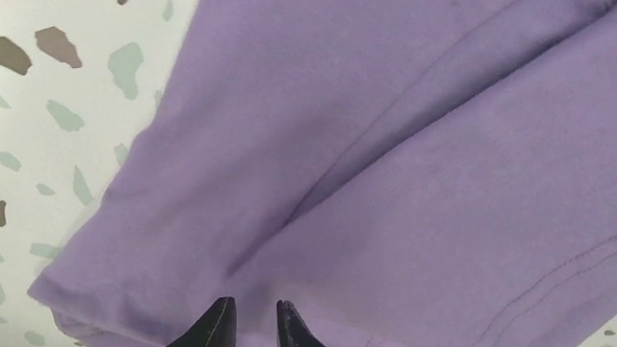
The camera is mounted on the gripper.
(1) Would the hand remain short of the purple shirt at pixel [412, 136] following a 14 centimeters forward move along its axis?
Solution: no
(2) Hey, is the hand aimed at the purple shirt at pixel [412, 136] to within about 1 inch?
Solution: no
